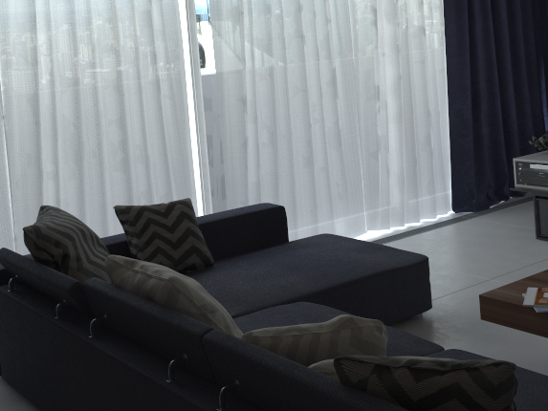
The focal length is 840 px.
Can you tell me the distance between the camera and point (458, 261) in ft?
16.9

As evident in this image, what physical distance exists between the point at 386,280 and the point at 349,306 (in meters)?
0.25

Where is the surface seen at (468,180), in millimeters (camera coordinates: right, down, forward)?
(1468, -193, 6437)

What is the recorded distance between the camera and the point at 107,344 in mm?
2929

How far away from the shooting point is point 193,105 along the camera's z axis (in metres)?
5.13

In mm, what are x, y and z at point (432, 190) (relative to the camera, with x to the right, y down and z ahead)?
(1158, -110, 6220)

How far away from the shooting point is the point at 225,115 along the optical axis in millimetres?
5122

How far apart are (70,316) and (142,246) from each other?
843 mm

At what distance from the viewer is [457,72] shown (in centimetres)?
628

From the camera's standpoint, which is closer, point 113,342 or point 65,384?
point 113,342

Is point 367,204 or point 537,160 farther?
point 367,204

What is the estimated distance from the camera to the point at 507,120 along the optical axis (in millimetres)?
6655

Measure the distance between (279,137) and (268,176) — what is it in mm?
264

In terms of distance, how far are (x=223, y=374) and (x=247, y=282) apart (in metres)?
1.46

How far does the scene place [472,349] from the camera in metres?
3.82

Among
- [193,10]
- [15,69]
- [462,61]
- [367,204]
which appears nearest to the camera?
[15,69]

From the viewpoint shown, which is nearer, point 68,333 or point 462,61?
point 68,333

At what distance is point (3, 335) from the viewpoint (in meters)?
3.74

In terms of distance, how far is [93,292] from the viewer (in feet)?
9.97

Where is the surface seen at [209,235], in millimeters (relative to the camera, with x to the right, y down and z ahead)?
(-330, 151, 4434)

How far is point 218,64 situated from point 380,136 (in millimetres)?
1383

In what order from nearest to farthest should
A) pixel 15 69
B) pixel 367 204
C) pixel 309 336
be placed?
pixel 309 336 < pixel 15 69 < pixel 367 204

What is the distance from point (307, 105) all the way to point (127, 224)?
177 cm
